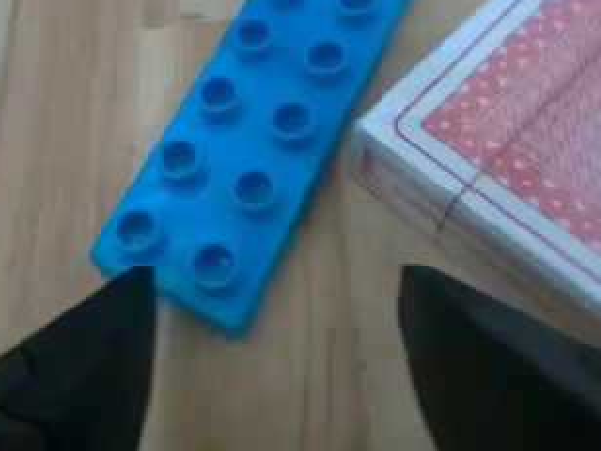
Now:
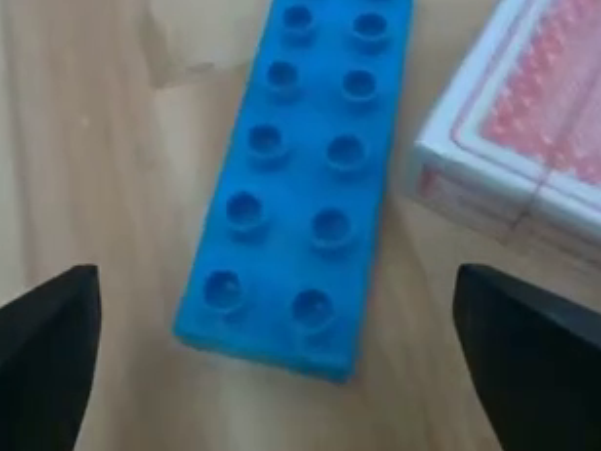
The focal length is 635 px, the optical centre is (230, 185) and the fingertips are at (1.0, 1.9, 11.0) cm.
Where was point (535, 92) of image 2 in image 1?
[494, 94]
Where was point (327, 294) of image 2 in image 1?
[233, 252]
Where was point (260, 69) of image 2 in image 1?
[236, 25]
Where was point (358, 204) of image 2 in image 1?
[289, 172]
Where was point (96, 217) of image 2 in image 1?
[57, 140]
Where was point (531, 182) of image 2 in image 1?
[460, 183]
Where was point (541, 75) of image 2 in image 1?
[506, 77]
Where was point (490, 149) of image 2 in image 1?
[430, 143]
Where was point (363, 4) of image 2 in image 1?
out of view
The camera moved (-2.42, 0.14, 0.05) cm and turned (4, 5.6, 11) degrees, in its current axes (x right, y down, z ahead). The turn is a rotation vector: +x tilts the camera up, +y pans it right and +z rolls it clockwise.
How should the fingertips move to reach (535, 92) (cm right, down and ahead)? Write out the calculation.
Same point in image 1: (494, 94)
Lens distortion: small
Without the rotation = (494, 94) rotated by (-4, -5.6, -11) degrees = (405, 100)
Disparity in x = 405 - 535 = -130 px
Pixels from centre = 405 - 230 = 175 px
Depth = (focal length · move right - pixels from centre · move ahead) / disparity = (635 · (-2.42) - 175 · 0.05) / (-130) = (-1536.7 - 8.75) / (-130) = -1545.45 / (-130) = 11.9 cm
Right of the camera = (x - centre x) · depth / focal length = (535 - 230) · 11.9 / 635 = 5.7 cm
Down from the camera = (y - centre y) · depth / focal length = (92 - 185) · 11.9 / 635 = -1.7 cm
Offset = (right, down, depth) - fingertips = (5.7, -1.7, 11.9) - (1.0, 1.9, 11.0) = (4.7, -3.6, 0.9) cm
Is that point where the fingertips would close? no
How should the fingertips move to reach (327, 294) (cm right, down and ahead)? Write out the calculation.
Same point in image 1: (233, 252)
Lens distortion: small
Without the rotation = (233, 252) rotated by (-4, -5.6, -11) degrees = (188, 301)
Disparity in x = 188 - 327 = -139 px
Pixels from centre = 188 - 230 = -42 px
Depth = (focal length · move right - pixels from centre · move ahead) / disparity = (635 · (-2.42) - (-42) · 0.05) / (-139) = (-1536.7 - (-2.1)) / (-139) = -1534.6 / (-139) = 11.0 cm
Right of the camera = (x - centre x) · depth / focal length = (327 - 230) · 11.0 / 635 = 1.7 cm
Down from the camera = (y - centre y) · depth / focal length = (294 - 185) · 11.0 / 635 = 1.9 cm
Offset = (right, down, depth) - fingertips = (1.7, 1.9, 11.0) - (1.0, 1.9, 11.0) = (0.7, 0.0, 0.0) cm
Is that point where the fingertips would close? yes
